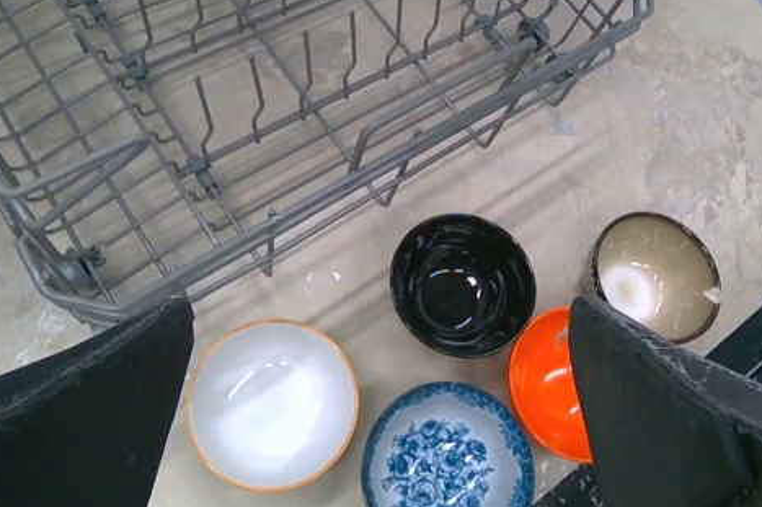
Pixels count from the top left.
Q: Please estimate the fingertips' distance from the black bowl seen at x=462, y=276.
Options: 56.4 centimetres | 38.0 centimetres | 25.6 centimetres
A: 38.0 centimetres
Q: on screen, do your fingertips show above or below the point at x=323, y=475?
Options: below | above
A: above
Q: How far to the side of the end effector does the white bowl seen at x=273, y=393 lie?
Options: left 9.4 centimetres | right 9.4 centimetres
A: left 9.4 centimetres
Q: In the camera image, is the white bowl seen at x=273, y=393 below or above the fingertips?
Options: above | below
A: below
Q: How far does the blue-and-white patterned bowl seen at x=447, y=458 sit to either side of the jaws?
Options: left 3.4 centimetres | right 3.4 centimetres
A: right 3.4 centimetres
